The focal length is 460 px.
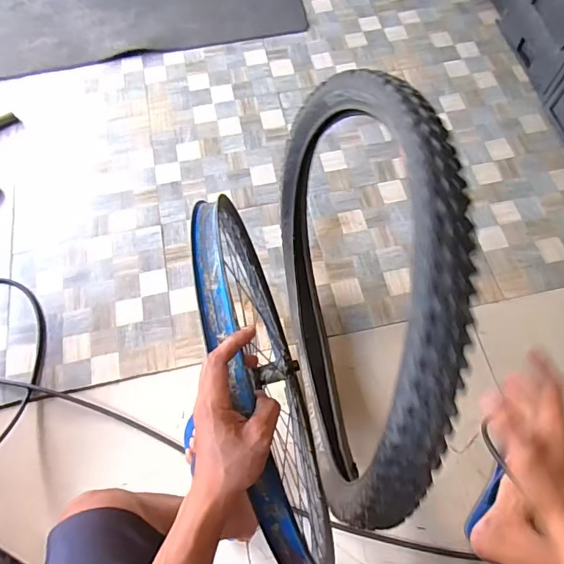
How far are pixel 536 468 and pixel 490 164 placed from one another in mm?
1052

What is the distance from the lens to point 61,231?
3.986ft

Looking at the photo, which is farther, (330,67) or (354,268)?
(330,67)

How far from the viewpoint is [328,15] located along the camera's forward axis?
1495 mm

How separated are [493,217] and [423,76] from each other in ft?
1.71

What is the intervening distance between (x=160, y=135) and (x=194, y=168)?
0.515 feet

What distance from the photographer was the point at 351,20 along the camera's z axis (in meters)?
1.48

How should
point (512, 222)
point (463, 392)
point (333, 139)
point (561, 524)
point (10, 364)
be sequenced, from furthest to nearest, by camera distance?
1. point (333, 139)
2. point (512, 222)
3. point (10, 364)
4. point (463, 392)
5. point (561, 524)

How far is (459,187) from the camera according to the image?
18.55 inches

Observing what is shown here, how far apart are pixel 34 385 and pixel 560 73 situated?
5.046ft

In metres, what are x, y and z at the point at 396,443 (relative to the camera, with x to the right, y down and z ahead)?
(0.117, 0.165, 0.466)

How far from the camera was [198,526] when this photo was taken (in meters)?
0.39

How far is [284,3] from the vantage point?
1517 millimetres

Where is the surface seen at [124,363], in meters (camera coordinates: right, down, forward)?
(-0.362, 0.187, 1.048)

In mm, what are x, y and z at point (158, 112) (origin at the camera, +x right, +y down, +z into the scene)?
(-366, -501, 1348)

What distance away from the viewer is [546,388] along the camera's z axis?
1.506 feet

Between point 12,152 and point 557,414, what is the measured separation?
4.639ft

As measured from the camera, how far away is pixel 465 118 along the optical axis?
1.29 m

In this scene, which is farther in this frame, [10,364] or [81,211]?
[81,211]

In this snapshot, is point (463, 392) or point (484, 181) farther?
point (484, 181)

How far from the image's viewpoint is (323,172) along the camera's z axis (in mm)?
1248

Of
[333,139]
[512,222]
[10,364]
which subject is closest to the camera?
[10,364]

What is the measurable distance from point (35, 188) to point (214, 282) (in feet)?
3.24
